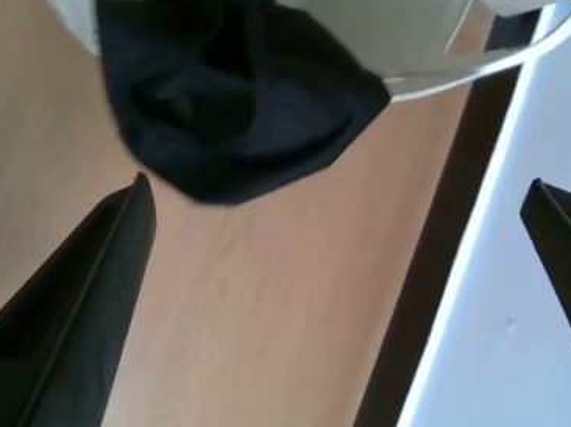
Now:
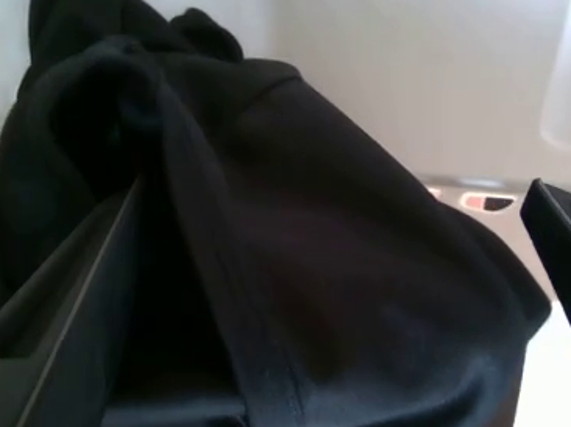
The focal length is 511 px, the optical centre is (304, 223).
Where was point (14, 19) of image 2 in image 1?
out of view
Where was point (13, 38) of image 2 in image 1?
out of view
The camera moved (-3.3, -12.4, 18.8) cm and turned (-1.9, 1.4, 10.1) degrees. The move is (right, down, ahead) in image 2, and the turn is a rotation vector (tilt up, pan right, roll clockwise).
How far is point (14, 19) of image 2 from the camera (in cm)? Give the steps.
In image 1: out of view, so can't triangulate
Depth by eye ≈ 35.7 cm
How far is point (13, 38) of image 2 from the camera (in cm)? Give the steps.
In image 1: out of view, so can't triangulate
Depth by eye ≈ 35.7 cm
